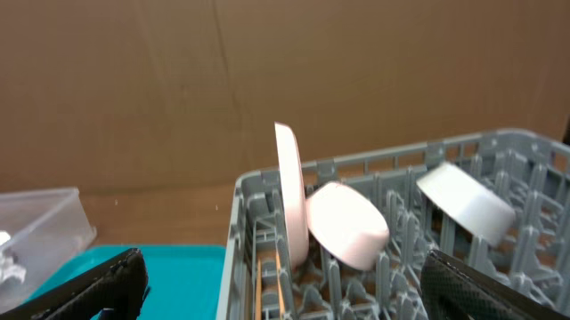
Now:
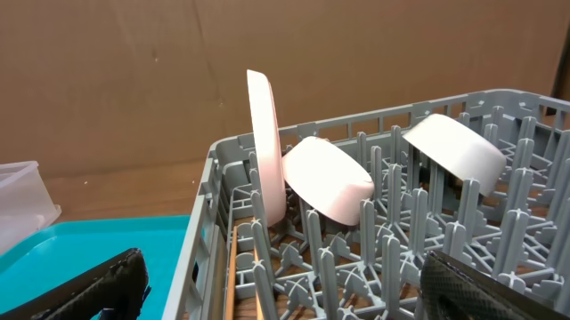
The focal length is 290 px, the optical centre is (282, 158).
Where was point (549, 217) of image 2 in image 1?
[557, 266]
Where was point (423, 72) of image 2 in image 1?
[438, 108]
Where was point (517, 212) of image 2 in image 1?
[521, 277]
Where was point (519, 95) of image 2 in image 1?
[532, 139]
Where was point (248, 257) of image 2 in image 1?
[273, 296]
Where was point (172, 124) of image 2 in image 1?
[197, 151]
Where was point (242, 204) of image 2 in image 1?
[264, 236]
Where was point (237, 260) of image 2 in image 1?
[262, 298]
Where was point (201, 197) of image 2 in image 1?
[232, 241]
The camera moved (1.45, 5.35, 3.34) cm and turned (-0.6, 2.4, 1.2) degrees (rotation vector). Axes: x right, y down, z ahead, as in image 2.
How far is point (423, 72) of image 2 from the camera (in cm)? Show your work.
Match in image 1: (438, 108)
Lens distortion: small
With the camera's turn undone = (438, 108) rotated by (0.6, -2.4, -1.2) degrees = (422, 103)
Shift in y = 103 - 72 = 31 px
Pixels from centre = 103 - 158 = -55 px
Depth = (focal length * move down - pixels from centre * move ahead) / shift = (290 * 5.35 - (-55) * 3.34) / 31 = (1551.5 - (-183.7)) / 31 = 1735.2 / 31 = 56.0 cm
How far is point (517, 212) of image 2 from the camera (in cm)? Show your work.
Match in image 1: (521, 277)
Lens distortion: small
With the camera's turn undone = (521, 277) rotated by (0.6, -2.4, -1.2) degrees = (503, 265)
Shift in y = 265 - 212 = 53 px
Pixels from centre = 265 - 158 = 107 px
Depth = (focal length * move down - pixels from centre * move ahead) / shift = (290 * 5.35 - 107 * 3.34) / 53 = (1551.5 - 357.38) / 53 = 1194.12 / 53 = 22.5 cm
